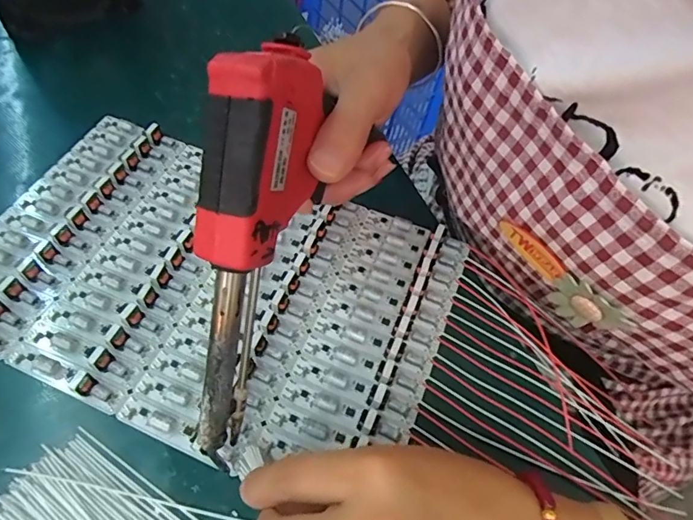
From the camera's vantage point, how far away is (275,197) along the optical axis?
0.19 m

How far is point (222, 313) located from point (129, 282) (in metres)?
0.13

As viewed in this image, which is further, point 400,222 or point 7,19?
point 7,19

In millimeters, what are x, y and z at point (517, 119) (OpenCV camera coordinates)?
(77, -64, 221)

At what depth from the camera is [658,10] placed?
171mm

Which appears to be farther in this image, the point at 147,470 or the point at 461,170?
the point at 461,170

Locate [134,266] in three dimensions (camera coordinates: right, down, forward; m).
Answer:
(-0.136, 0.004, 0.297)

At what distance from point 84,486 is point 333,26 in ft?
4.27

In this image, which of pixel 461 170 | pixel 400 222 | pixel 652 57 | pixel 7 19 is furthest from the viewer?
pixel 7 19

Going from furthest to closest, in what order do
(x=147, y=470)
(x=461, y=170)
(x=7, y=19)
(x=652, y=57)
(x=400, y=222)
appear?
(x=7, y=19), (x=400, y=222), (x=461, y=170), (x=147, y=470), (x=652, y=57)

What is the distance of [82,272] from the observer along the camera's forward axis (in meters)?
0.30

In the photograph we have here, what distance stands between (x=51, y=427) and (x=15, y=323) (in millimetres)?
68

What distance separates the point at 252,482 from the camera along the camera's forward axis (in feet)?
0.71

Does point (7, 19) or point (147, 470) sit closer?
point (147, 470)

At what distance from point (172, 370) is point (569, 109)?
0.24m

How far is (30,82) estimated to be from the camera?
39.0cm

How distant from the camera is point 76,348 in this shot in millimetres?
268

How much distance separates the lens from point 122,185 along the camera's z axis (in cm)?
33.5

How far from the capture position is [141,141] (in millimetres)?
349

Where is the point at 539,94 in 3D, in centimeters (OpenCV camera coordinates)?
(8.1, -6.9, 20.5)

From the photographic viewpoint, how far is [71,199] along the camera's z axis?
324 millimetres
